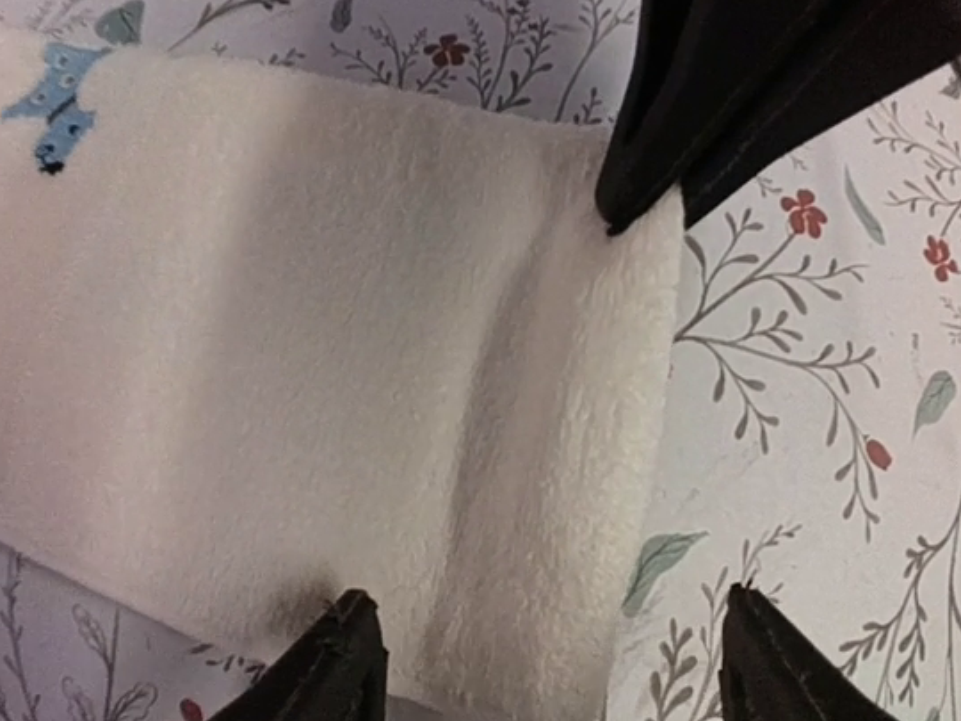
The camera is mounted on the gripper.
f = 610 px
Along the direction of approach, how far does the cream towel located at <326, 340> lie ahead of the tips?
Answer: The approach depth from the fingertips to the cream towel located at <326, 340> is about 0.045 m.
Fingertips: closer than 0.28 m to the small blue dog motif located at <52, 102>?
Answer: yes
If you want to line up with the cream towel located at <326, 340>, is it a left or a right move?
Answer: With the gripper as reference, the cream towel located at <326, 340> sits to the left.
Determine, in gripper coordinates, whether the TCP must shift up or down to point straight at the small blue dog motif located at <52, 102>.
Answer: In the end effector's frame, the vertical direction toward the small blue dog motif located at <52, 102> is up.
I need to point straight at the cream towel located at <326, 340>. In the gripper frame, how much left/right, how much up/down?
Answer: The sideways and vertical offset from the gripper's axis to the cream towel located at <326, 340> is 0.048 m left and 0.030 m up.
